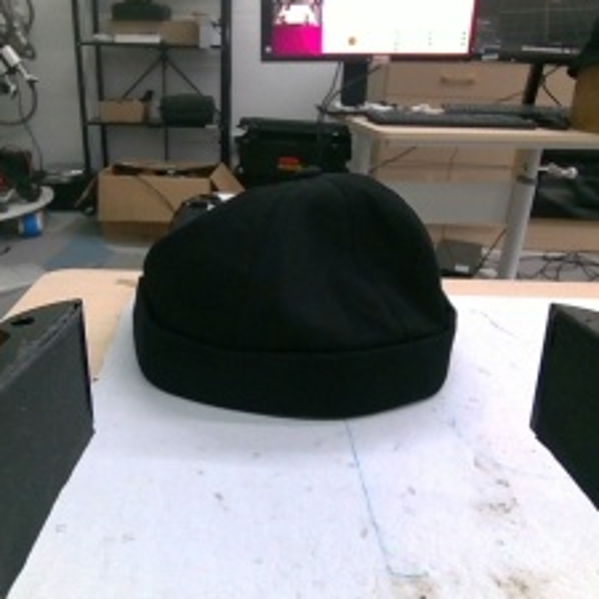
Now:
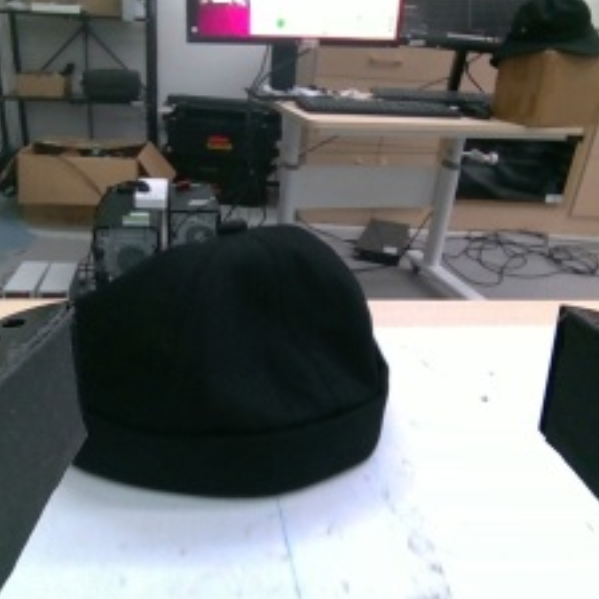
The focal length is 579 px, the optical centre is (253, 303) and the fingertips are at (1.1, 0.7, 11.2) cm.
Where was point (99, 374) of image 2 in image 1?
[181, 296]
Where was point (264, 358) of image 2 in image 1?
[335, 287]
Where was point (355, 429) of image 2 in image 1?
[423, 360]
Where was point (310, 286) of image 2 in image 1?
[378, 223]
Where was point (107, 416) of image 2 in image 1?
[185, 334]
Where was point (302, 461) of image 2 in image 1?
[371, 383]
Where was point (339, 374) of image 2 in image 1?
[406, 305]
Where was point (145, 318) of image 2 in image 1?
[224, 244]
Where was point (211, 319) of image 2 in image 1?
[286, 245]
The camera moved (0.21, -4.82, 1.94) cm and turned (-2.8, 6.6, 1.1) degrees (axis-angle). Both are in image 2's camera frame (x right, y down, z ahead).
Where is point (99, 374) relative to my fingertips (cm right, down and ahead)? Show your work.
Match in image 1: (181, 296)
Lens distortion: small
With the camera's turn undone = (181, 296) rotated by (2.8, -6.6, -1.1) degrees = (111, 269)
Parallax in y = 269 - 374 = -105 px
Pixels from centre = 269 - 303 = -34 px
Depth = (focal length · move down - pixels from centre · move ahead) / parallax = (579 · (-4.82) - (-34) · 1.94) / (-105) = (-2790.78 - (-65.96)) / (-105) = -2724.82 / (-105) = 26.0 cm
Right of the camera = (x - centre x) · depth / focal length = (99 - 253) · 26.0 / 579 = -6.9 cm
Down from the camera = (y - centre y) · depth / focal length = (374 - 303) · 26.0 / 579 = 3.2 cm
Offset = (right, down, depth) - fingertips = (-6.9, 3.2, 26.0) - (1.1, 0.7, 11.2) = (-8.0, 2.5, 14.8) cm
Between the fingers? no
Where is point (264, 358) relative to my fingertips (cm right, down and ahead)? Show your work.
Match in image 1: (335, 287)
Lens distortion: small
With the camera's turn undone = (335, 287) rotated by (2.8, -6.6, -1.1) degrees = (267, 258)
Parallax in y = 258 - 358 = -100 px
Pixels from centre = 258 - 303 = -45 px
Depth = (focal length · move down - pixels from centre · move ahead) / parallax = (579 · (-4.82) - (-45) · 1.94) / (-100) = (-2790.78 - (-87.3)) / (-100) = -2703.48 / (-100) = 27.0 cm
Right of the camera = (x - centre x) · depth / focal length = (264 - 253) · 27.0 / 579 = 0.5 cm
Down from the camera = (y - centre y) · depth / focal length = (358 - 303) · 27.0 / 579 = 2.6 cm
Offset = (right, down, depth) - fingertips = (0.5, 2.6, 27.0) - (1.1, 0.7, 11.2) = (-0.6, 1.9, 15.8) cm
Between the fingers? no
